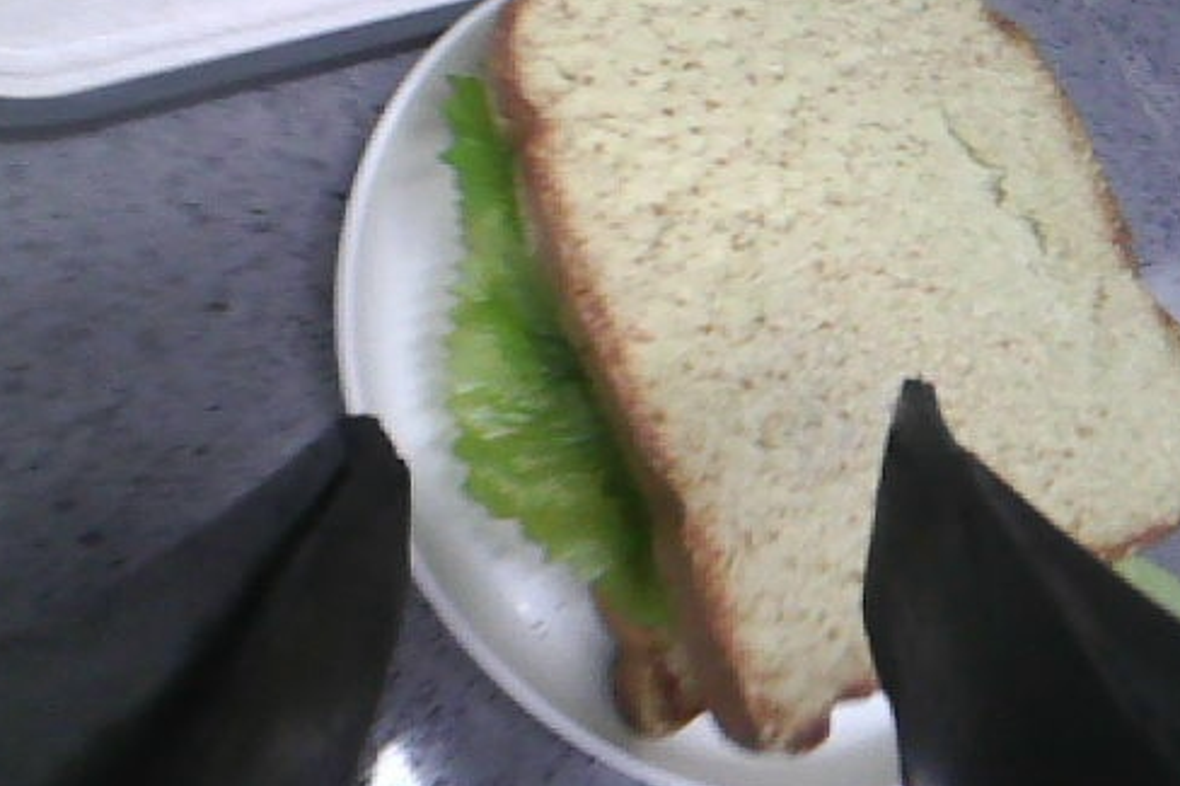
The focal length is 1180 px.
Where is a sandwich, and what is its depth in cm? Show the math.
Pixel: (803, 185)
Opposite edges: (470, 475), (1074, 114)
Size in pixels = √((1074 − 470)² + (475 − 114)²) = 704 px
Physical size ≈ 13.4 cm
Distance from the camera = focal length × physical size / size in pixels = 1180 × 13.4 / 704 = 22.5 cm
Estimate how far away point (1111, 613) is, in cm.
8.3
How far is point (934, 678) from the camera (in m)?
0.10
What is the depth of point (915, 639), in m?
0.11
